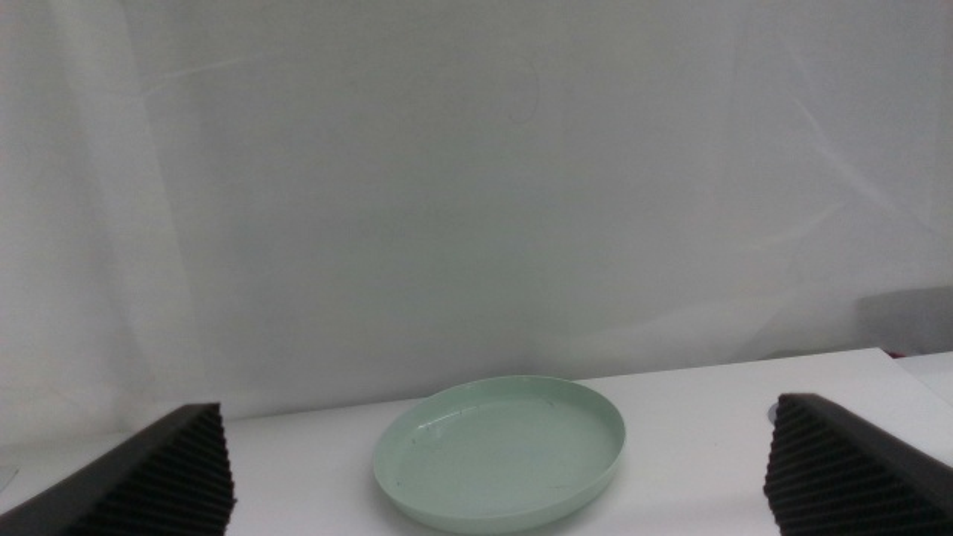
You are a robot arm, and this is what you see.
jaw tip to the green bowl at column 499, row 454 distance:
40.2 cm
